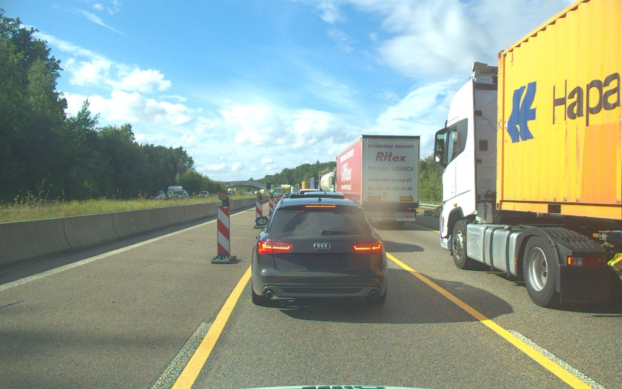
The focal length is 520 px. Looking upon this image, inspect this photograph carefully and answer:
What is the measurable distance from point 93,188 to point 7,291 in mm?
67815

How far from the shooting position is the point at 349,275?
6420 millimetres

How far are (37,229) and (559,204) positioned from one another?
10.8m

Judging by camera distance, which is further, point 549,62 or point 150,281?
point 150,281

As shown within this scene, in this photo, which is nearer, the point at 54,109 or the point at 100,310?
the point at 100,310

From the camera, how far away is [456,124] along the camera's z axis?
11.6 m

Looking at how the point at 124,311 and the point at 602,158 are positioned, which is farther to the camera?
the point at 124,311

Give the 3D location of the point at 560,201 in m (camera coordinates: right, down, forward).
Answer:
(3.27, 0.13, 7.00)

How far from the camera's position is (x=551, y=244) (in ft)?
23.4

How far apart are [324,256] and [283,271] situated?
0.54 m

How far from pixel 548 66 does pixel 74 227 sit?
12.0 metres

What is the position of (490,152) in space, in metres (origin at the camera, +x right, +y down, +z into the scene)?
(3.44, -0.73, 10.29)

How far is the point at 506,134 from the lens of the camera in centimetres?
872

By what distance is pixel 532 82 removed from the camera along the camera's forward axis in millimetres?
7884

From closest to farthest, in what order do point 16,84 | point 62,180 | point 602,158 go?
point 602,158
point 16,84
point 62,180

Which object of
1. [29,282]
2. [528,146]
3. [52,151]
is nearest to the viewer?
[528,146]

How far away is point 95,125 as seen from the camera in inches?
3034

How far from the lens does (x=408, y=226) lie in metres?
24.9

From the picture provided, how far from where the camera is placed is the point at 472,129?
10342 millimetres

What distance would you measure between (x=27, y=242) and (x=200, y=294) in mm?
5839

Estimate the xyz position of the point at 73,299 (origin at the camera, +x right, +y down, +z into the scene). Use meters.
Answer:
(-3.39, 1.44, 7.31)

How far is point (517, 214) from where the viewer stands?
8879 millimetres

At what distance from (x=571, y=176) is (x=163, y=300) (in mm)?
5709
